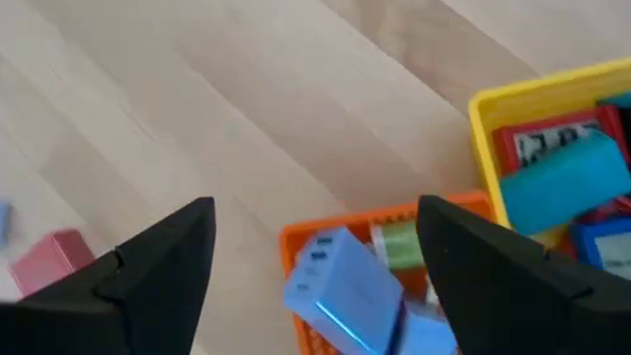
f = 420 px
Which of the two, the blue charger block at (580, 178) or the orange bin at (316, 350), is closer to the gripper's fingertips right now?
The orange bin.

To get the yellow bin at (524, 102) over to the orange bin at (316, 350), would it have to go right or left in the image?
Left.

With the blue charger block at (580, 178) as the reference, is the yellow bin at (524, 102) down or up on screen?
Up.

